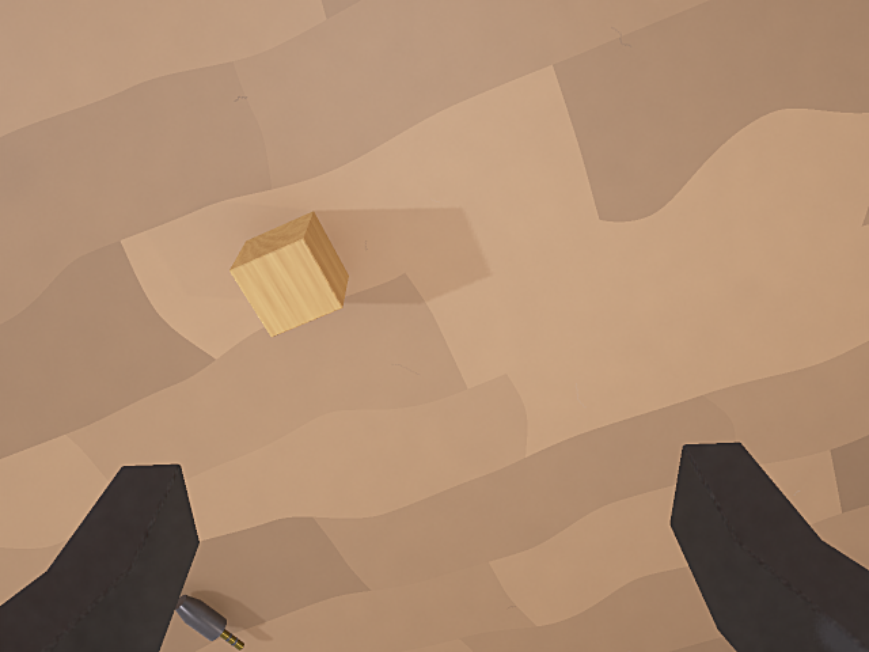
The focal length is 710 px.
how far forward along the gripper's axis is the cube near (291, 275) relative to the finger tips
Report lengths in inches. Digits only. 3.7
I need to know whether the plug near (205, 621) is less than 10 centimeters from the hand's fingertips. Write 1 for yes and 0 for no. 0
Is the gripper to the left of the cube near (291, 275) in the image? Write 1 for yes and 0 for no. 0
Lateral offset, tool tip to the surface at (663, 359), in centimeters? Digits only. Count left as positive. -8.1
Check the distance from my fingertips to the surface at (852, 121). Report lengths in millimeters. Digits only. 175
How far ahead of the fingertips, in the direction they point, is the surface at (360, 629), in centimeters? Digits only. 12.1
